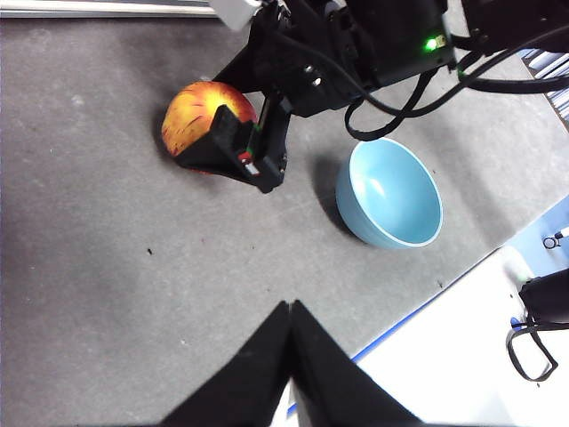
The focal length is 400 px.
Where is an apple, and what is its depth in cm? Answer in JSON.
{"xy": [192, 108], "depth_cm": 30.8}
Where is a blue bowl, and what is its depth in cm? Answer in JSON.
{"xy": [388, 199], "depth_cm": 46.4}
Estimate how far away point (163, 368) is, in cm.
28.5
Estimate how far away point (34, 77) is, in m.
0.321
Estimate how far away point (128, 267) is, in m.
0.300
